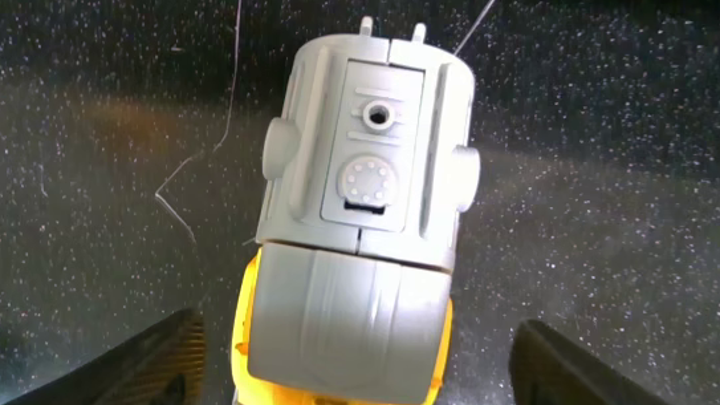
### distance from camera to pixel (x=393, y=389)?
0.082 m.

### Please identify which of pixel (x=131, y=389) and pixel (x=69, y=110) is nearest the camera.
Pixel (x=131, y=389).

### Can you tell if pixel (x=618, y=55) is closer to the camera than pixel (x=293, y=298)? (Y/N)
N.

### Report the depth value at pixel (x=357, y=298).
0.083 m.

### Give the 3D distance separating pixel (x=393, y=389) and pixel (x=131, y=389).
0.046 m.

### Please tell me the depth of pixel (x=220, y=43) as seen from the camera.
0.172 m.

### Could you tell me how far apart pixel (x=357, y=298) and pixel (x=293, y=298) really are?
0.012 m.

